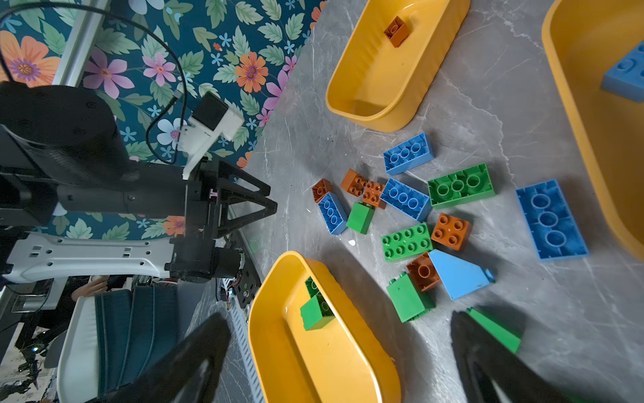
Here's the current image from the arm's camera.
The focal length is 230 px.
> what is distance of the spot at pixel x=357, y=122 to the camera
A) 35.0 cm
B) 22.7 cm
A
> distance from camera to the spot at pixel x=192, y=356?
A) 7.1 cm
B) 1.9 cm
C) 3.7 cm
A
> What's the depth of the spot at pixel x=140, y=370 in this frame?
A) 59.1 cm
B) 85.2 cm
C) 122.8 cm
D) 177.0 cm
A
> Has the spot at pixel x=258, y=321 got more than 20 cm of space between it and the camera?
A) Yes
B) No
A
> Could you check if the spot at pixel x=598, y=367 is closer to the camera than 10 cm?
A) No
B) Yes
A
